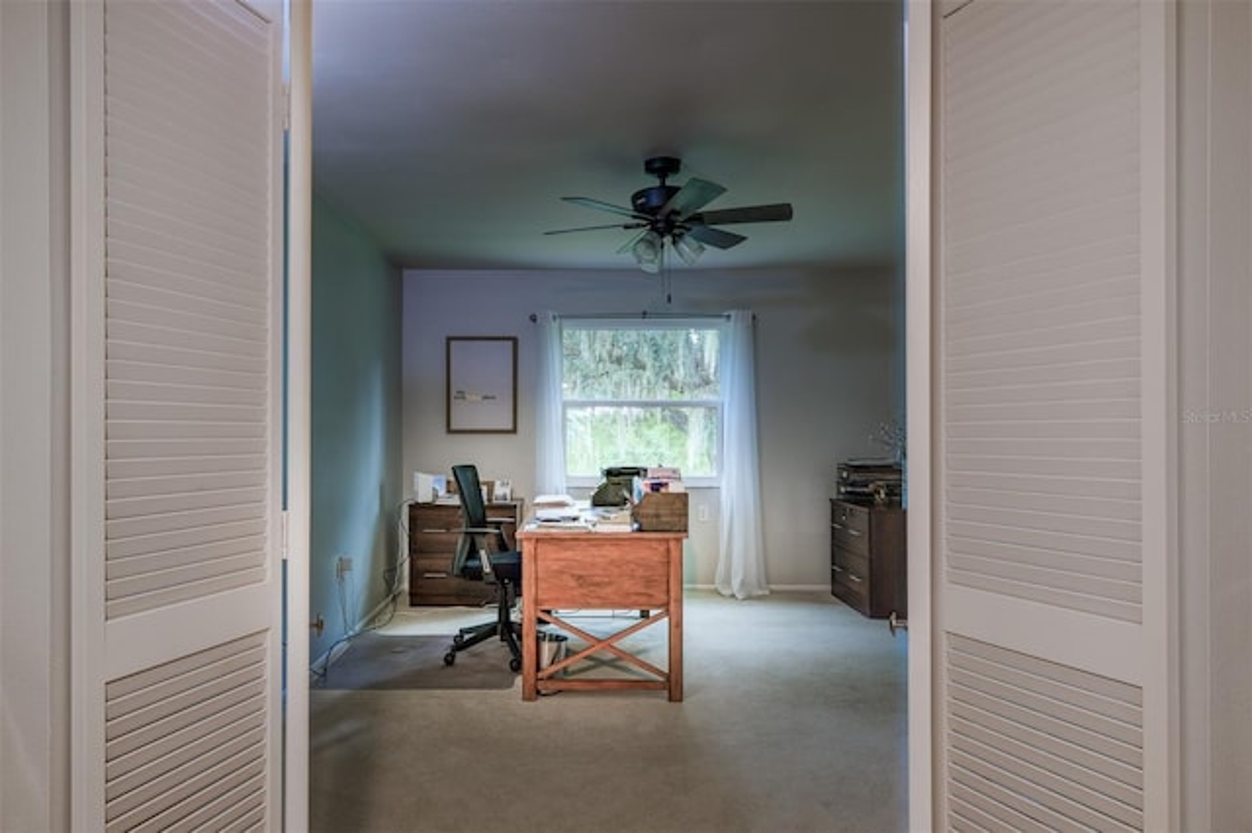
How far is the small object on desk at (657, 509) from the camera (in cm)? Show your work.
Edges: (632, 512), (688, 512)
Real size ≈ 25.5 cm
Size in pixels = 688 − 632 = 56 px
Focal length ≈ 770 px
Depth = focal length × real size ÷ size in pixels = 770 × 25.5 ÷ 56 = 350.6 cm
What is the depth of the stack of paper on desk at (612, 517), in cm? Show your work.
Edges: (593, 524), (633, 520)
Real size ≈ 19.3 cm
Size in pixels = √((633 − 593)² + (524 − 520)²) = 40 px
Depth = focal length × real size ÷ size in pixels = 770 × 19.3 ÷ 40 = 371.5 cm
